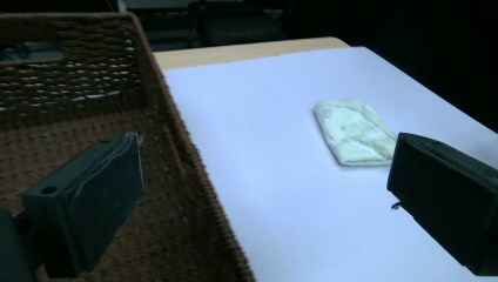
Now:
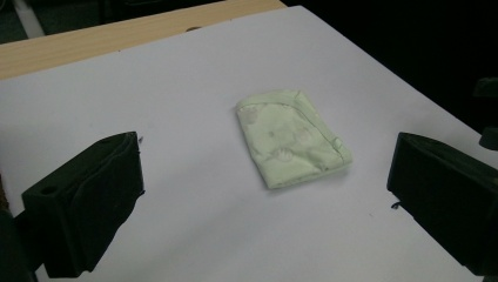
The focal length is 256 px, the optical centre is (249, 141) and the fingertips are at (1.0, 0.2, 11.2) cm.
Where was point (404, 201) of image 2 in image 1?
[454, 90]
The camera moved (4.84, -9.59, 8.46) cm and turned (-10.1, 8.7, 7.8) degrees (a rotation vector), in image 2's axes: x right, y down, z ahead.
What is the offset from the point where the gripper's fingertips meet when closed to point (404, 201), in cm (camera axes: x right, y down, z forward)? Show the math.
Same point in image 1: (454, 90)
Lens distortion: small
Corrected for the turn = (454, 90) rotated by (10.1, -8.7, -7.8) degrees = (395, 24)
Parallax in y = 24 - 201 = -177 px
Pixels from centre = 24 - 141 = -117 px
Depth = (focal length * move down - pixels from centre * move ahead) / parallax = (256 * (-9.59) - (-117) * 8.46) / (-177) = (-2455.04 - (-989.82)) / (-177) = -1465.22 / (-177) = 8.3 cm
Right of the camera = (x - centre x) * depth / focal length = (404 - 249) * 8.3 / 256 = 5.0 cm
Down from the camera = (y - centre y) * depth / focal length = (201 - 141) * 8.3 / 256 = 1.9 cm
Offset = (right, down, depth) - fingertips = (5.0, 1.9, 8.3) - (1.0, 0.2, 11.2) = (4.0, 1.7, -2.9) cm
Between the fingers? maybe
